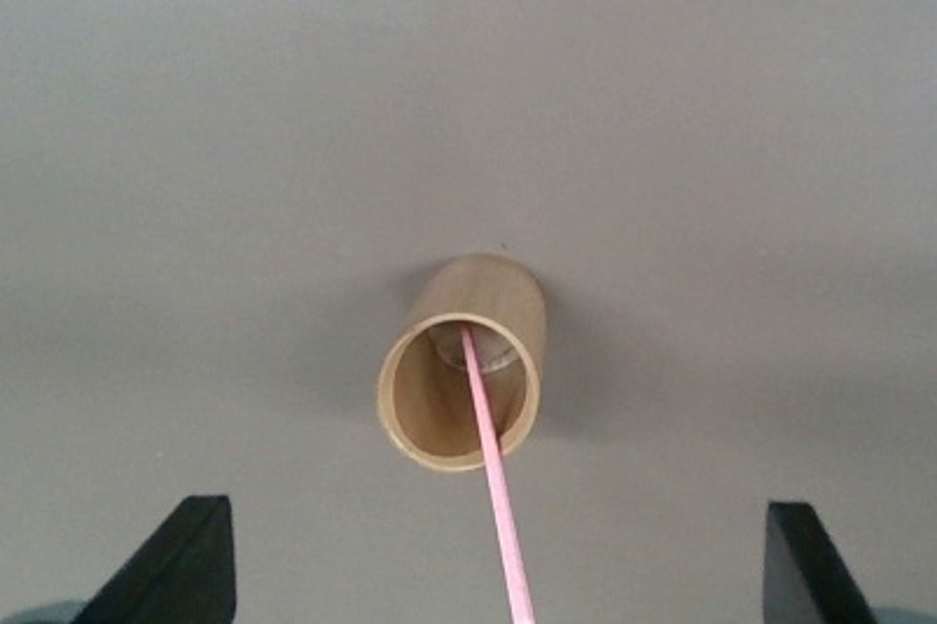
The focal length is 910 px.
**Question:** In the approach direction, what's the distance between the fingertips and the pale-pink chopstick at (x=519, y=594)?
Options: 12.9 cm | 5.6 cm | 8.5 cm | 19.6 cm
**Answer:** 19.6 cm

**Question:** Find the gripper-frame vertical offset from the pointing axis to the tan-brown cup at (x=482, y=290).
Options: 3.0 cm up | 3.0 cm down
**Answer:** 3.0 cm down

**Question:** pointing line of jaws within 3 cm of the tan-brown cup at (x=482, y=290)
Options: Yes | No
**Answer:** No

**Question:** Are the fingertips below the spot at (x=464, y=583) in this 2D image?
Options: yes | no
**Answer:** no

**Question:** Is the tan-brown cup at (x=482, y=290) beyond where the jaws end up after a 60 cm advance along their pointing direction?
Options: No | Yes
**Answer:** No

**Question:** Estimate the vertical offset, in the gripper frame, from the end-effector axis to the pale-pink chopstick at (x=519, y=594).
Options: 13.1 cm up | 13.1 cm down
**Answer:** 13.1 cm down

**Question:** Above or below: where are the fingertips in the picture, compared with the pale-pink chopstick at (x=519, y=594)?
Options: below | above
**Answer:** above

